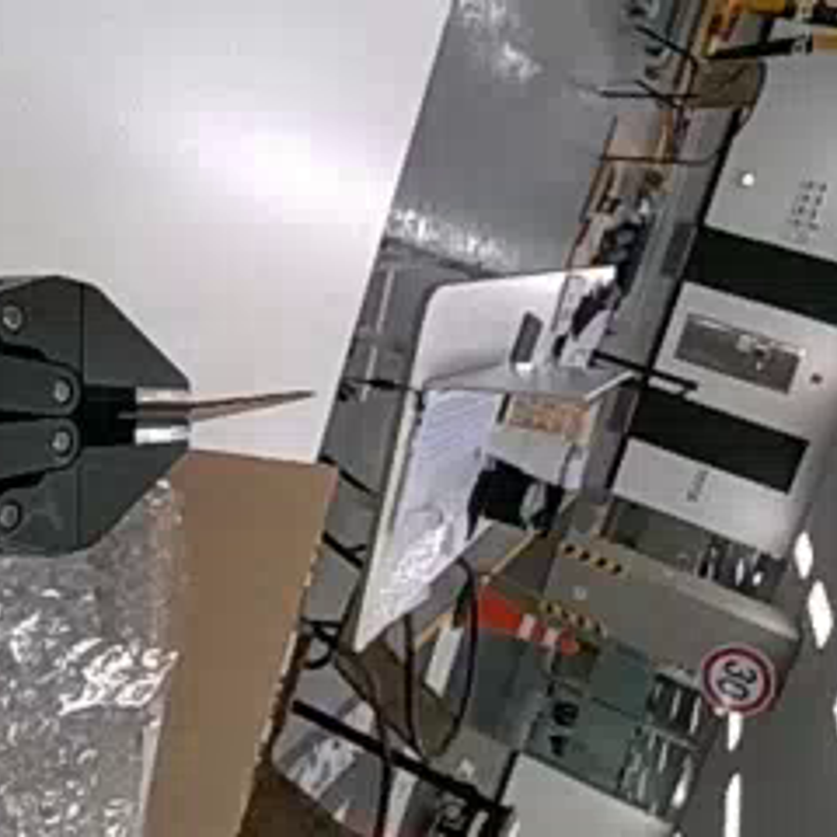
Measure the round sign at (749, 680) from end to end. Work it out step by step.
Physical size ≈ 44.0 cm
Endpoints: (702, 680), (775, 680)
Apparent size = 775 - 702 = 73 px
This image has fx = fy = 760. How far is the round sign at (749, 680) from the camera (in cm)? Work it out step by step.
Depth = focal length * physical size / apparent size = 760 * 44.0 / 73 = 458.1 cm
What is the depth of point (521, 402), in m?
1.523
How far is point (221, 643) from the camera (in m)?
0.300
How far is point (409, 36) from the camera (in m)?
0.528
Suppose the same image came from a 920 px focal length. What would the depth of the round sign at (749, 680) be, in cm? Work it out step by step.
Depth = focal length * physical size / apparent size = 920 * 44.0 / 73 = 554.5 cm
